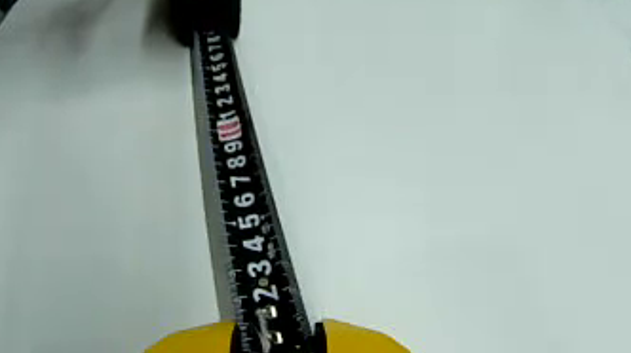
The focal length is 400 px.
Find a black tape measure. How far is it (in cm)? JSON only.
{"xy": [242, 217], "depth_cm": 15.7}
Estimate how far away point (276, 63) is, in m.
0.246
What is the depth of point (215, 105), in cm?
20.6
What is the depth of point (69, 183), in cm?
18.1
